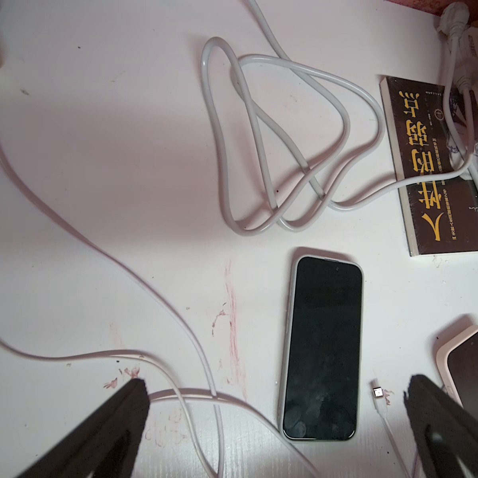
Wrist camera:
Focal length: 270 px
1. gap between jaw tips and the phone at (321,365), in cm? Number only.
16.0
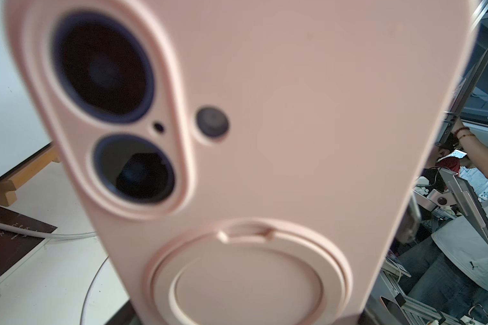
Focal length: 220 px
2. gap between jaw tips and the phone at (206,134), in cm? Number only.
7.7
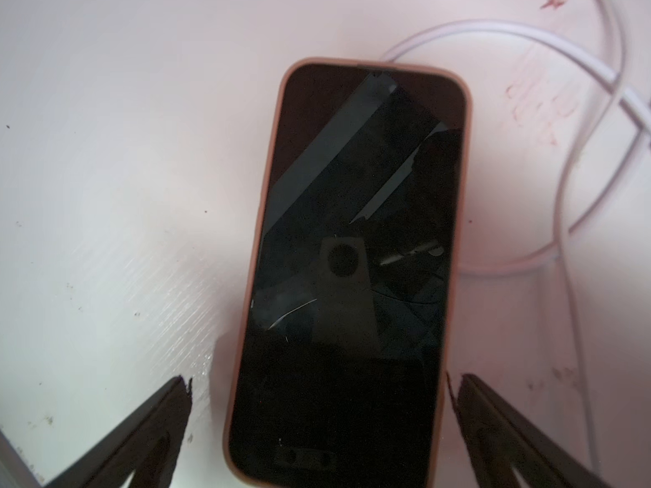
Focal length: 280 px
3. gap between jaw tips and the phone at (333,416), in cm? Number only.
1.0
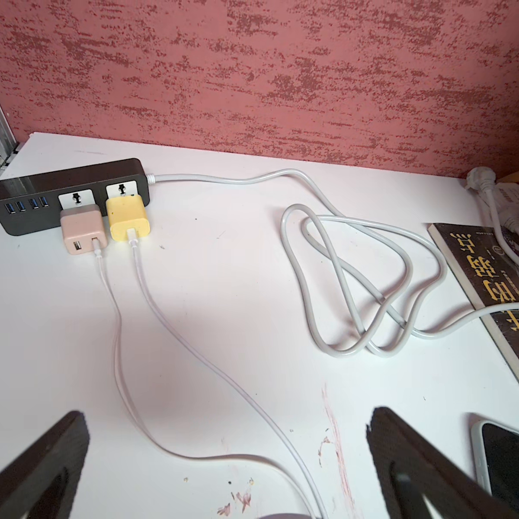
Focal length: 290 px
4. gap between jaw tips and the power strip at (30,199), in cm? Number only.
31.0
